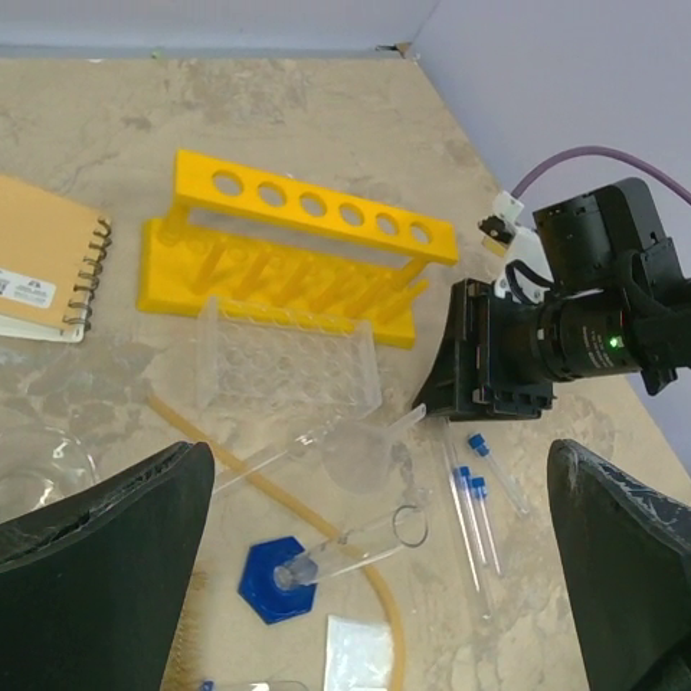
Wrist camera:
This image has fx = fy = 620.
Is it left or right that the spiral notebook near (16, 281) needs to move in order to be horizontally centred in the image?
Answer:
Right
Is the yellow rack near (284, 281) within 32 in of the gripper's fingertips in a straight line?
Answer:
Yes
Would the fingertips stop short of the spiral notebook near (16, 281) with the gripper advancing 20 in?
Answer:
No
